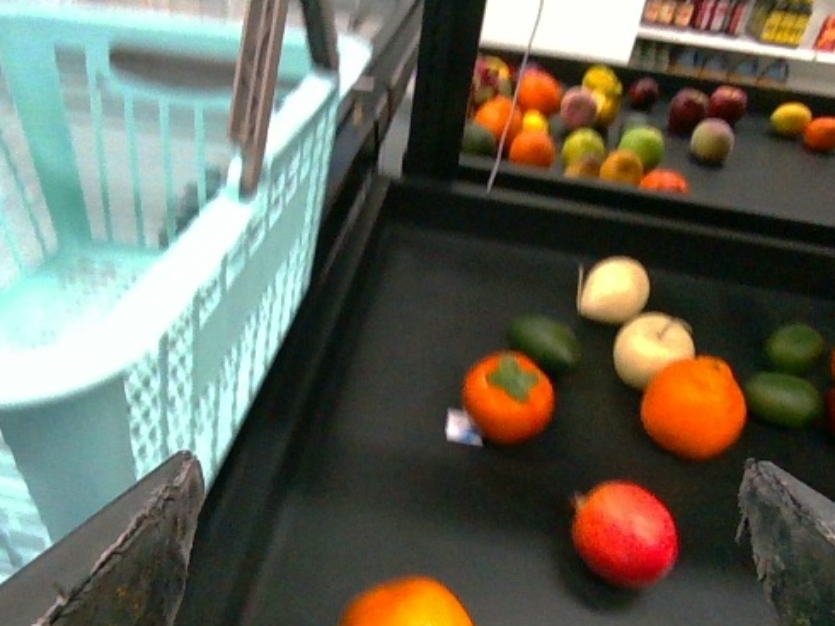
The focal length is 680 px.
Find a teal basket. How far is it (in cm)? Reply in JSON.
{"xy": [82, 299], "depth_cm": 48.6}
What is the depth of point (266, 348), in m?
0.496
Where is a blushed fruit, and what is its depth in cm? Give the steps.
Location: (624, 534)
Endpoints: (600, 483), (650, 584)
Size in the image = sqrt((650 - 600)^2 + (584 - 483)^2) = 113 px
Physical size ≈ 8.5 cm
Distance from the camera = focal length * physical size / size in the image = 680 * 8.5 / 113 = 51.2 cm
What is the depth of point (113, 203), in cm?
51.0
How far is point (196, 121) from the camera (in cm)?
46.4
